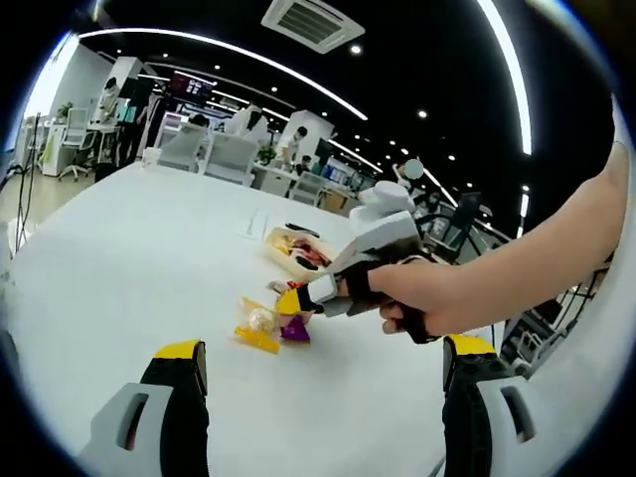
nearer the camera? point (333, 139) or point (224, 250)
Format: JSON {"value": "point (224, 250)"}
Let me check the distance from point (223, 274) to point (232, 155). (in centimeters) Format: JSON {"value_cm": 165.9}
how far is it point (151, 192) to point (224, 250)
(in centimeters) Format: JSON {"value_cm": 34.2}
Would you say point (251, 242) lies more than 100 centimeters from where the camera is? Format: JSON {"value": false}
